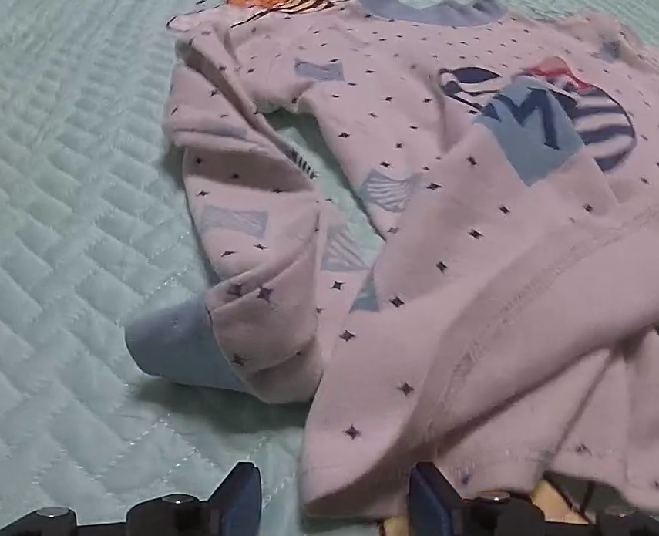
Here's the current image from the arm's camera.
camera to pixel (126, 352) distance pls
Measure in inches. 7.9 inches
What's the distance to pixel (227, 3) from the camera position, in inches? 19.0 inches
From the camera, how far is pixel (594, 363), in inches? 7.1 inches
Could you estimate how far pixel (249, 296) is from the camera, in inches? 6.4 inches
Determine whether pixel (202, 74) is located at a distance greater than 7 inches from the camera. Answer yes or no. yes
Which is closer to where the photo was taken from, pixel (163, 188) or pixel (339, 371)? pixel (339, 371)
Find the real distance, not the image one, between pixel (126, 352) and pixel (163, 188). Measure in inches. 3.9 inches
